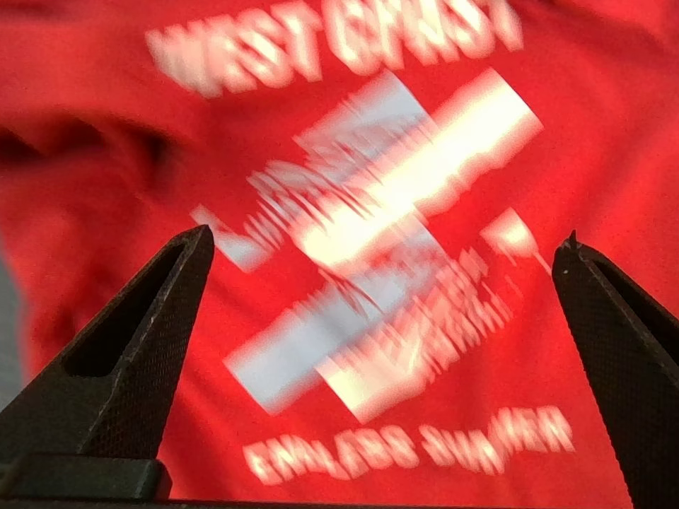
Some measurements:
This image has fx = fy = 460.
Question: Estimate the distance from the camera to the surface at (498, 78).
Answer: 7.0 inches

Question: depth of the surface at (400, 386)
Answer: 7.0 inches

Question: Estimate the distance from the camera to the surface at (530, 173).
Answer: 7.0 inches

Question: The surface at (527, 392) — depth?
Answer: 7.0 inches

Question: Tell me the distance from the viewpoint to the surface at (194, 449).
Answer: 7.1 inches

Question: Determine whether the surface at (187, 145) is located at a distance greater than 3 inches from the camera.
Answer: yes

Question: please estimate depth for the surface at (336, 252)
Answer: 7.0 inches

